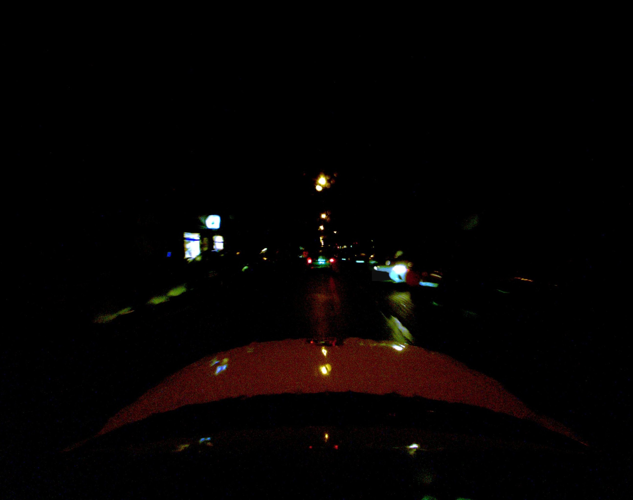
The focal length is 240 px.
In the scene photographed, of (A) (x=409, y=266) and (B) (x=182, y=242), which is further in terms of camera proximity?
(B) (x=182, y=242)

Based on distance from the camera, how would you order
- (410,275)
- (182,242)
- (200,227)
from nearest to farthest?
(410,275) < (182,242) < (200,227)

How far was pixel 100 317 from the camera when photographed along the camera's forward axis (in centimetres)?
463

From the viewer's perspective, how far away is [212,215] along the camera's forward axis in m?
17.5

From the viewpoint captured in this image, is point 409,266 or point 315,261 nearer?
point 409,266

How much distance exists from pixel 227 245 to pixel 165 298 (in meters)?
14.2

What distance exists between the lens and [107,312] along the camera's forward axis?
4.78 metres

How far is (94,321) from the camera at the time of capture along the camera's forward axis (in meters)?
4.58

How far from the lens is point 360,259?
15.4 metres

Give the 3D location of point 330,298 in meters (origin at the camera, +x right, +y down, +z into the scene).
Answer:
(0.30, 1.60, 7.66)

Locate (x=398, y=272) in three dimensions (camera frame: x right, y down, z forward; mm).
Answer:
(3014, 925, 9171)

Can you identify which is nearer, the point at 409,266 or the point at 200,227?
the point at 409,266

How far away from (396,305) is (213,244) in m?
15.0

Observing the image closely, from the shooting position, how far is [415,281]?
7175mm

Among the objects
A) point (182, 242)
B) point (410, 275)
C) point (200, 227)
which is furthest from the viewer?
point (200, 227)

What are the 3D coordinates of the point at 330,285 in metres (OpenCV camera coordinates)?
(0.41, 1.61, 10.57)

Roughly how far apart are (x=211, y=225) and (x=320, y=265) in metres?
8.01

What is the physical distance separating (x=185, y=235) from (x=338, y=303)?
449 inches

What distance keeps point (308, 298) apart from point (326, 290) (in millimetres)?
1681

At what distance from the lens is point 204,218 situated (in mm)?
16361

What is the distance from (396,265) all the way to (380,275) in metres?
0.80

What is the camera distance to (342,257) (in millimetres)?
23111

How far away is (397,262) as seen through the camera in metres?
9.56
